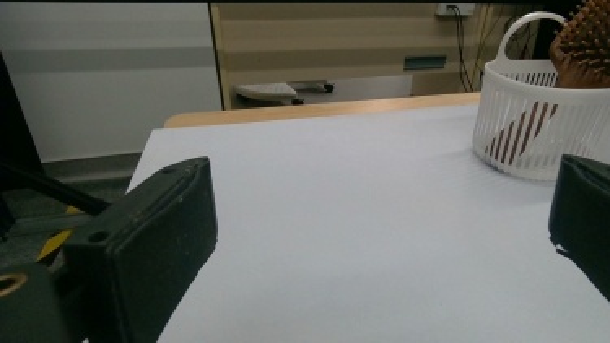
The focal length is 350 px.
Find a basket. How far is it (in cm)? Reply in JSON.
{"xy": [542, 121], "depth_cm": 30.5}
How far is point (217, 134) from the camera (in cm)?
39.7
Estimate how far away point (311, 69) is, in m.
1.492
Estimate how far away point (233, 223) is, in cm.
26.9
